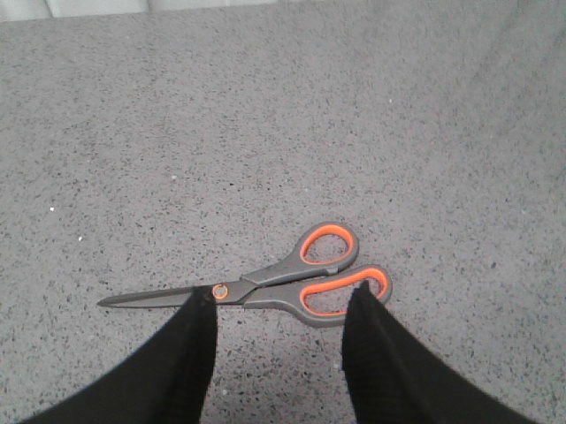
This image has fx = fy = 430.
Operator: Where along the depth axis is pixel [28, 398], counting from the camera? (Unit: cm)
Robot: 26.1 centimetres
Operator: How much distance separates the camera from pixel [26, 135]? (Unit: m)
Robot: 0.384 metres
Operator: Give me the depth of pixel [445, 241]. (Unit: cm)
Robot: 34.7 centimetres
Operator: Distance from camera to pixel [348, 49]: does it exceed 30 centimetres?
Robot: yes
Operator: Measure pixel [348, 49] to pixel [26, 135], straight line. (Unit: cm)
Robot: 33.7 centimetres
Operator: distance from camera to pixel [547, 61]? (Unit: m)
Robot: 0.504 metres
